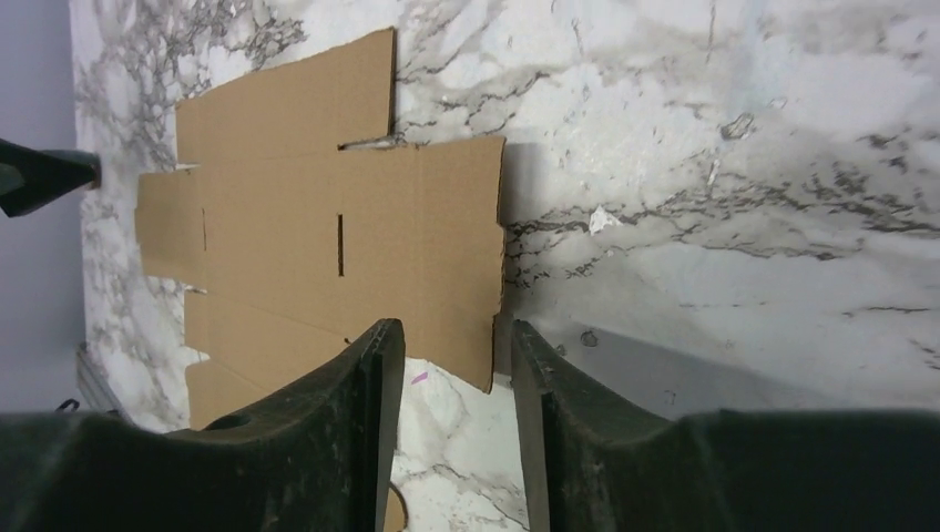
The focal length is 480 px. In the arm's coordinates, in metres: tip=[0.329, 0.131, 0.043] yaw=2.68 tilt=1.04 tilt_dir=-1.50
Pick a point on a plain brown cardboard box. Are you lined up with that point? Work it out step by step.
Plain brown cardboard box: at (327, 238)
Spot straight below the gripper: (512, 319)
Gap right in the image ~ -0.114 m
Gap up in the image ~ 0.032 m
Image right, in the arm's axes = (cos(yaw), sin(yaw)) = (cos(2.68), sin(2.68)) = (-0.895, 0.445)
Image up, in the arm's axes = (-sin(yaw), cos(yaw)) = (-0.445, -0.895)
Move = gap right * image right + gap up * image up = -0.114 * (-0.895, 0.445) + 0.032 * (-0.445, -0.895) = (0.088, -0.079) m
Goal = tip + move = (0.329, 0.131) + (0.088, -0.079) = (0.417, 0.052) m
Length of the move = sqrt(0.088**2 + (-0.079)**2) = 0.118 m
Lined up (within 0.02 m)? 0.118 >= 0.02, so no
